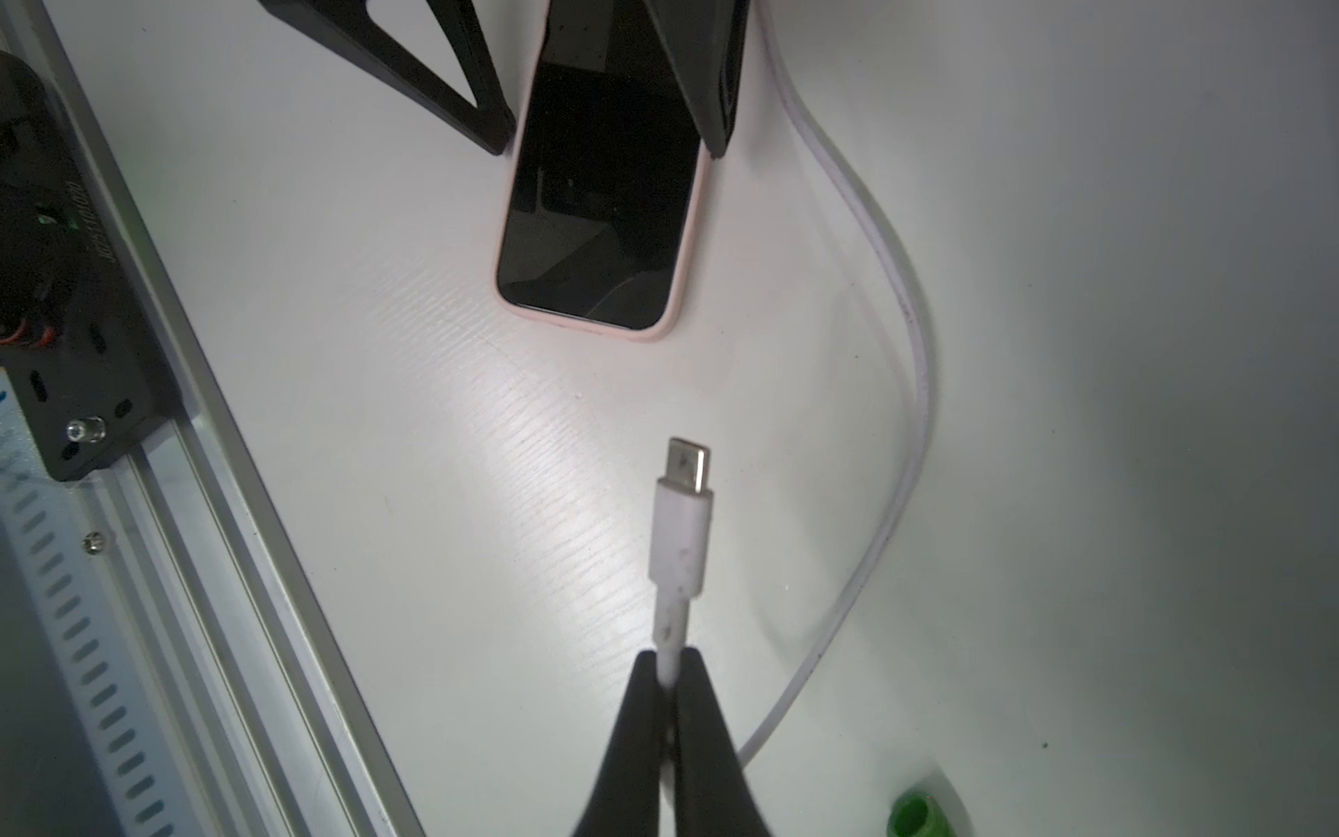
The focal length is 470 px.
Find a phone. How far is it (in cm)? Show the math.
Position in the image: (611, 158)
Opposite edges: (519, 147), (702, 181)
Apparent span = sqrt((702 - 519)**2 + (181 - 147)**2) = 186 px
Actual span ~ 7.7 cm
Distance = focal length * actual span / apparent span = 470 * 7.7 / 186 = 19.5 cm
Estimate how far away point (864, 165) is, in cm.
17.5
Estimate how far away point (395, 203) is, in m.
0.208
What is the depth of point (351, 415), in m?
0.210
